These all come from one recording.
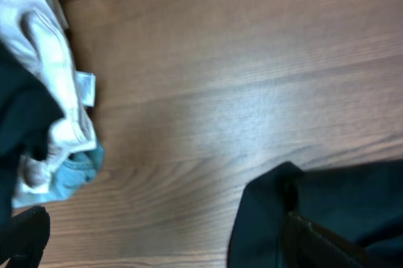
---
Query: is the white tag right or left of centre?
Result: left
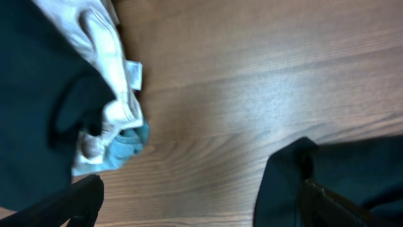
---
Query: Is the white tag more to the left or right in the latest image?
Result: left
